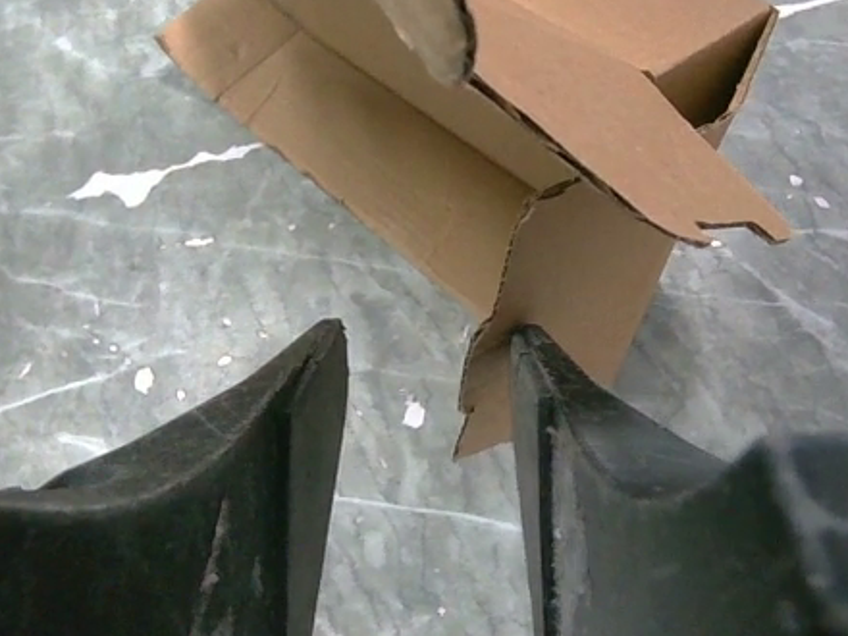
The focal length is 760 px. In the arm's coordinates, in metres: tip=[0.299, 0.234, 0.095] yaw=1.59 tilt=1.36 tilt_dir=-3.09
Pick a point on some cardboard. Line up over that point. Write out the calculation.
Cardboard: at (505, 78)
Where the gripper would land: (495, 434)
Offset right in the image ≈ 0.017 m
Offset up in the image ≈ 0.025 m
Image right, in the arm's axes = (cos(yaw), sin(yaw)) = (cos(1.59), sin(1.59)) = (-0.019, 1.000)
Image up, in the arm's axes = (-sin(yaw), cos(yaw)) = (-1.000, -0.019)
Move = offset right × image right + offset up × image up = 0.017 × (-0.019, 1.000) + 0.025 × (-1.000, -0.019) = (-0.025, 0.017) m
Target = tip + move = (0.299, 0.234) + (-0.025, 0.017) = (0.274, 0.251) m
Distance to move = √((-0.025)² + 0.017²) = 0.030 m
Lined up before the move (within 0.02 m)? 0.030 ≥ 0.02, so no
